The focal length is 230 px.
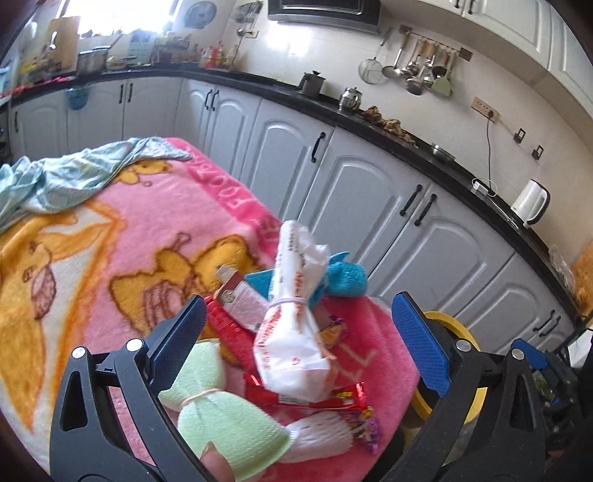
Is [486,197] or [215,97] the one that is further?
[215,97]

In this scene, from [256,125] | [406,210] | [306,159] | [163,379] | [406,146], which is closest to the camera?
[163,379]

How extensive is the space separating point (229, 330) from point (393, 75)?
137.6cm

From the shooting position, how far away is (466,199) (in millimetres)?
555

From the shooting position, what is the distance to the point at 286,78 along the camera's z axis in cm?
135.2

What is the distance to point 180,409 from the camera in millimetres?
120

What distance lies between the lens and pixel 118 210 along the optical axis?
0.940 feet

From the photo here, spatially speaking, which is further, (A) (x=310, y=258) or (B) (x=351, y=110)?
(B) (x=351, y=110)

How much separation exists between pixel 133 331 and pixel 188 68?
1.880m

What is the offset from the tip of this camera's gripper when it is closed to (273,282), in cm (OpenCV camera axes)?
(-2.2, 1.0, 8.5)

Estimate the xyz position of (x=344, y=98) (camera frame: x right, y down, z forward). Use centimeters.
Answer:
(23.7, -67.6, 96.1)

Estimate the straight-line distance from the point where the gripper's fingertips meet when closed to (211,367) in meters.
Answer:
0.106

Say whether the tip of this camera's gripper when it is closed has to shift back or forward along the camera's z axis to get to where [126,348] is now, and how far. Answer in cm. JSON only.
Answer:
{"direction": "back", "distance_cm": 7.2}

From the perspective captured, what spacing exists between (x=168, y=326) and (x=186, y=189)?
370 mm

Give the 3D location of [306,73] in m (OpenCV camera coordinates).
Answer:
(0.059, -0.952, 1.098)

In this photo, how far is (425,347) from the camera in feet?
0.241

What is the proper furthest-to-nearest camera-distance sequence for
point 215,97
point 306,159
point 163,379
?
point 215,97 > point 306,159 > point 163,379

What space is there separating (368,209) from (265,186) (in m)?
0.508

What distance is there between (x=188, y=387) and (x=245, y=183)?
1087 millimetres

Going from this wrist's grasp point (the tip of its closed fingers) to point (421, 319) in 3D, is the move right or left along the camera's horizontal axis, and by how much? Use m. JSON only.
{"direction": "right", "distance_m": 0.054}

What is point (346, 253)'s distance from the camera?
322 mm

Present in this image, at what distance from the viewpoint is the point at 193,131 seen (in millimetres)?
1267

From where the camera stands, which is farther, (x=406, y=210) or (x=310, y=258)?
(x=406, y=210)

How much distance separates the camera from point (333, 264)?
29.6 cm

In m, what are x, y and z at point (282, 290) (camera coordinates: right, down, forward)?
(-0.013, 0.049, 0.204)

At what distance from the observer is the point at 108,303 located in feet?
0.594

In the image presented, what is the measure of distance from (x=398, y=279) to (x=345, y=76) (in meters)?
1.184
